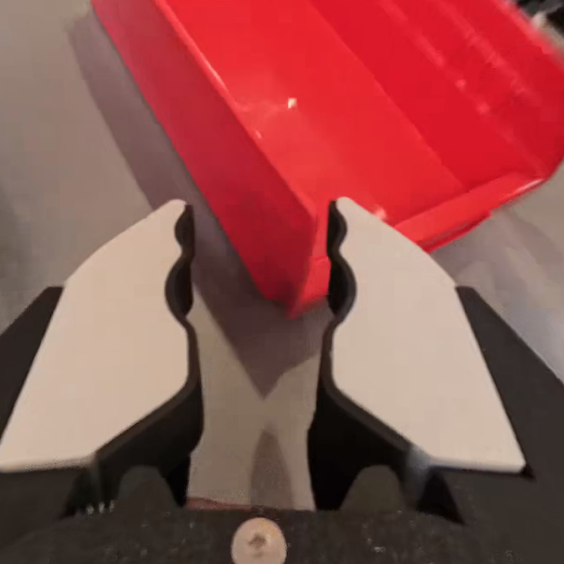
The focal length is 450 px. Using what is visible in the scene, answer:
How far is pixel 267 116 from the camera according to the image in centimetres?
31.2

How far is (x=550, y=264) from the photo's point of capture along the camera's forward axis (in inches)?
13.00

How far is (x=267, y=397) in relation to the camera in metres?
0.234

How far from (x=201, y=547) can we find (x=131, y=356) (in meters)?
0.035

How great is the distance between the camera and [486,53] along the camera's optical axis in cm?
28.4

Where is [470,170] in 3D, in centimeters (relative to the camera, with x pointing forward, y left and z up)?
(32.5, -13.6, 8.3)

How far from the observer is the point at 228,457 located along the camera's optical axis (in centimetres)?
21.8

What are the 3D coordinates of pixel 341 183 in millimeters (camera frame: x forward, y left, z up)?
(305, -40, 69)

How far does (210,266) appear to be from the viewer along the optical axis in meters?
0.254

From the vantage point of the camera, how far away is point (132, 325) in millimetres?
83

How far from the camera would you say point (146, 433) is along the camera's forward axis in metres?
0.068

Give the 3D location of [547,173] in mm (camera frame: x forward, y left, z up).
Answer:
(285, -168, 70)

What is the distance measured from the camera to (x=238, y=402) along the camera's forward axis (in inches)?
9.01
